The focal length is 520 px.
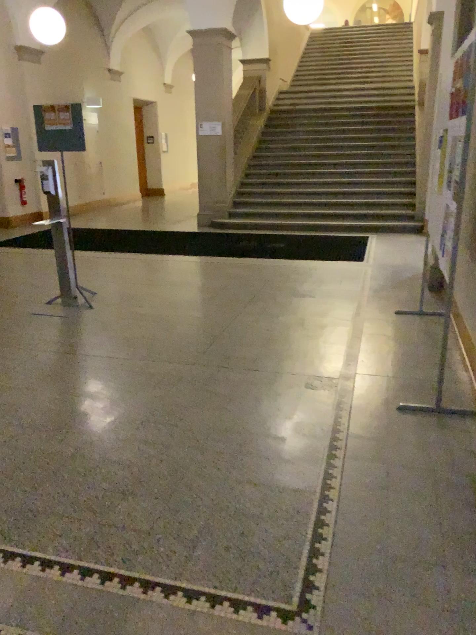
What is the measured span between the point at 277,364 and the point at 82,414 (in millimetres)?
1331

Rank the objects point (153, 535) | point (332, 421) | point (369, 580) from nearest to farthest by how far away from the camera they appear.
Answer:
point (369, 580)
point (153, 535)
point (332, 421)

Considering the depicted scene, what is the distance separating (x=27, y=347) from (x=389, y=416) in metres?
2.68

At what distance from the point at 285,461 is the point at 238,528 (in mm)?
510

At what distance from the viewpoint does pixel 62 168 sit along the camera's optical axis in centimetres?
482

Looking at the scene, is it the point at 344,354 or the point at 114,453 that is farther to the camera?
the point at 344,354

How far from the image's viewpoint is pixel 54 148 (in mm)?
4773

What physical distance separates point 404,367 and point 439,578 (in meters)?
1.82

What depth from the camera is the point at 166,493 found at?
2.29 m

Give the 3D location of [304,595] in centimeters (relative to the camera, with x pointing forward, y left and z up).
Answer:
(175, -23, -95)

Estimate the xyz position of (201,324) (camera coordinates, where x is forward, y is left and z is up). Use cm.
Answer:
(439, 30, -12)

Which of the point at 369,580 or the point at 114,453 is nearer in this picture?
the point at 369,580

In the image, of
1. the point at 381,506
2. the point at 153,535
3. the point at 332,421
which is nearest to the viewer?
the point at 153,535

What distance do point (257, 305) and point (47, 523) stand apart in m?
3.06

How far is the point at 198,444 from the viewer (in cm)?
267

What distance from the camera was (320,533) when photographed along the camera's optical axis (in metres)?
2.03

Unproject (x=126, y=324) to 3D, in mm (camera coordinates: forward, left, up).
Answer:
(4430, 934, -122)

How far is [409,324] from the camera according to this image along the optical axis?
14.1ft

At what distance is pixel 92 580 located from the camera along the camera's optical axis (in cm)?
183

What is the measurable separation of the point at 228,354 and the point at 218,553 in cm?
193

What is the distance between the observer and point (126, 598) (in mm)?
1752

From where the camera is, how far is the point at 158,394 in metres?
3.21
